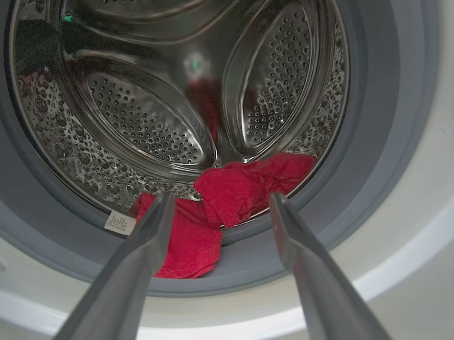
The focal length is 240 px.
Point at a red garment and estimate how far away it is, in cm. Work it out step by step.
Position in the image: (236, 186)
Opposite edges: (197, 179), (240, 222)
Apparent size = sqrt((240 - 197)^2 + (222 - 179)^2) = 61 px
Physical size: about 7.5 cm
Depth = focal length * physical size / apparent size = 240 * 7.5 / 61 = 29.5 cm
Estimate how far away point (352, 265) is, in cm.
20.4
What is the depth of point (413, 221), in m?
0.177
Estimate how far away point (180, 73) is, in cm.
44.1
